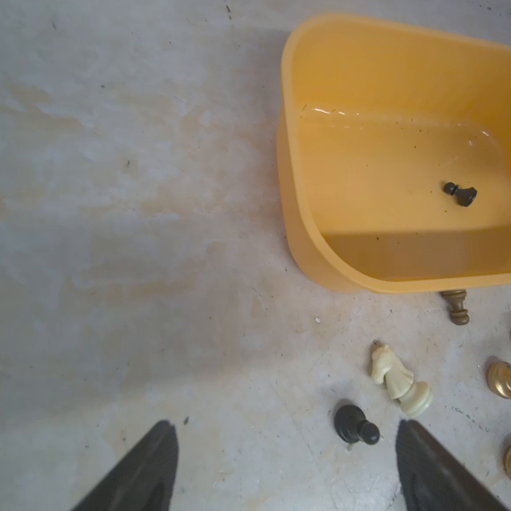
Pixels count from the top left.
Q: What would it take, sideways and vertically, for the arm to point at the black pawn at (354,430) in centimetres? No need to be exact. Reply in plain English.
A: In the wrist camera view, aligning the jaws with the black pawn at (354,430) takes a move of 5 cm right and 8 cm down.
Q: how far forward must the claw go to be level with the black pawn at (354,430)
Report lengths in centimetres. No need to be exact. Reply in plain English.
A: In the gripper's forward direction, the gap from the tips to the black pawn at (354,430) measures 5 cm.
